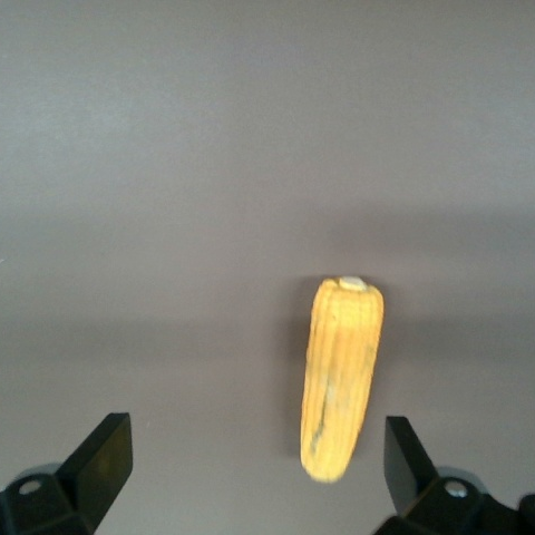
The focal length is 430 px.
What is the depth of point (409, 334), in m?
0.330
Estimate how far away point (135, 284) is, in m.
0.328
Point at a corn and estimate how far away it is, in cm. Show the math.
Position in the image: (348, 307)
Edge pixels: (306, 374), (370, 385)
Apparent size = √((370 - 306)² + (385 - 374)²) = 65 px
Actual size ≈ 4.6 cm
Depth = focal length × actual size / apparent size = 430 × 4.6 / 65 = 30.4 cm
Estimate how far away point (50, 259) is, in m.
0.326
